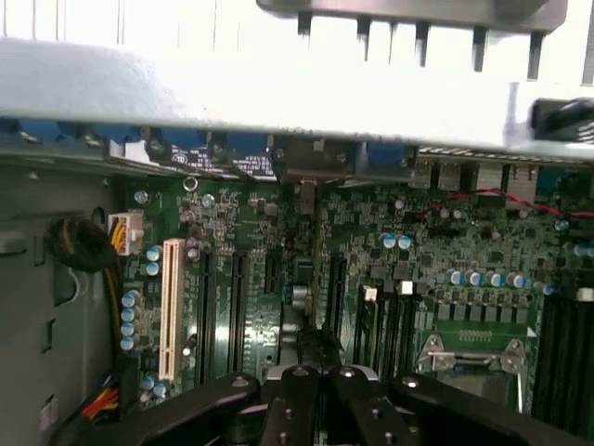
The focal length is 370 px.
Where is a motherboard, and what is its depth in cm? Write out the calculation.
Location: (430, 276)
Edges: (124, 281), (556, 288)
Span in the image = √((556 - 124)² + (288 - 281)²) = 432 px
Actual span ≈ 27.8 cm
Depth = focal length · actual span / span in the image = 370 · 27.8 / 432 = 23.8 cm
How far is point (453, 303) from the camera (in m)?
0.237
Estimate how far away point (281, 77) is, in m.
0.078
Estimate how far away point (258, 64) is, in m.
0.078
